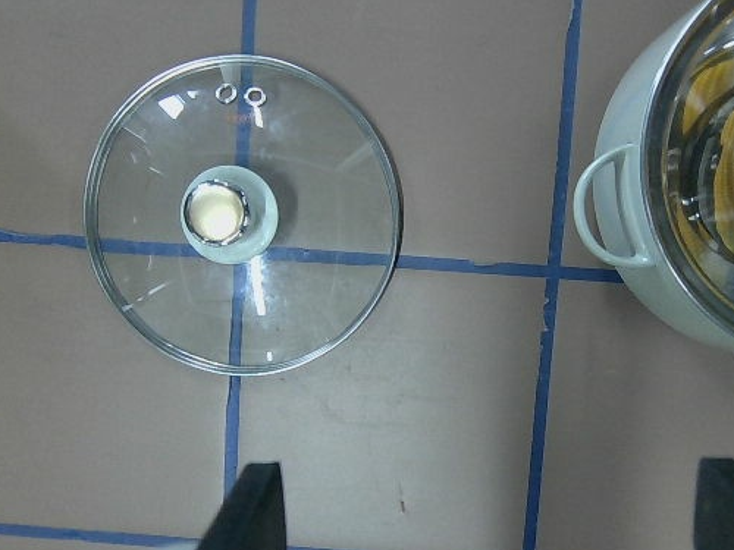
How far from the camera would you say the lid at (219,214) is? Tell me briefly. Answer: That's 454 mm.
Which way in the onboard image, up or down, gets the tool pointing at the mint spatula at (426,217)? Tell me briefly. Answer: I don't see any mint spatula in this image.
